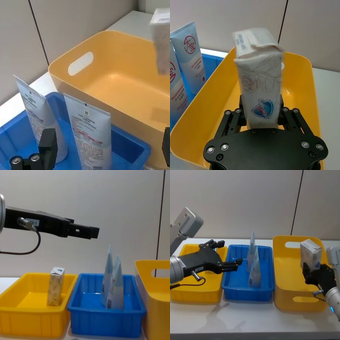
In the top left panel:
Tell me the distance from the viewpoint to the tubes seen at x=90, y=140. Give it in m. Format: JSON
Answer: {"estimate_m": 0.326}
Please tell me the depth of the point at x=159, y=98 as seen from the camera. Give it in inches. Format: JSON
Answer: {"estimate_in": 21.1}
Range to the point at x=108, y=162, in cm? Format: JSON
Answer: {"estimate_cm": 35.1}
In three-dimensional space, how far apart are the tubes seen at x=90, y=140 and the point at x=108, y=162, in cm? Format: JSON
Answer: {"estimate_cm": 5.3}
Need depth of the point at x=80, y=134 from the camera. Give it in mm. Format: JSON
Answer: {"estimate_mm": 334}
